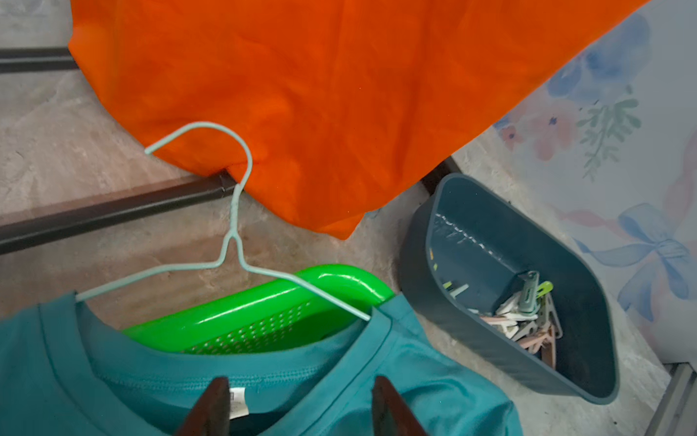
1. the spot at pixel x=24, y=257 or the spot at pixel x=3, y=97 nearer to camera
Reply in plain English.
Out of the spot at pixel x=24, y=257 and the spot at pixel x=3, y=97, closest to the camera is the spot at pixel x=24, y=257.
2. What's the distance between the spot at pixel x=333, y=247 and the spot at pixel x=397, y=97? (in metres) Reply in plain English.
The estimated distance from the spot at pixel x=397, y=97 to the spot at pixel x=333, y=247 is 0.189 m.
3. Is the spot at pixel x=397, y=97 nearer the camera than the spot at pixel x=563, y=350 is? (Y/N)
Y
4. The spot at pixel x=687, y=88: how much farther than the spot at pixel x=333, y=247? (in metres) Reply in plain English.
With the spot at pixel x=333, y=247 set to zero depth, the spot at pixel x=687, y=88 sits at 0.138 m.
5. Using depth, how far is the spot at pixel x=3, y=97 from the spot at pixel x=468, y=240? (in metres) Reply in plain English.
In the real scene, the spot at pixel x=3, y=97 and the spot at pixel x=468, y=240 are separated by 0.529 m, point to point.
